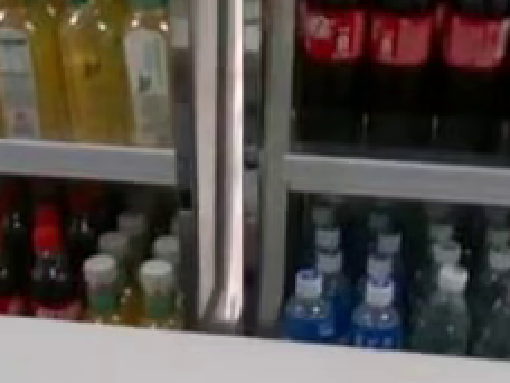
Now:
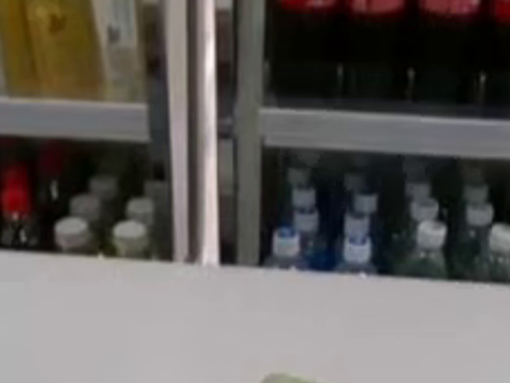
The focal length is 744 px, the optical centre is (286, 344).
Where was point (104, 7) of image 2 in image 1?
[136, 57]
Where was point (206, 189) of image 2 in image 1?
[231, 235]
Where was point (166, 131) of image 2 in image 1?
[193, 179]
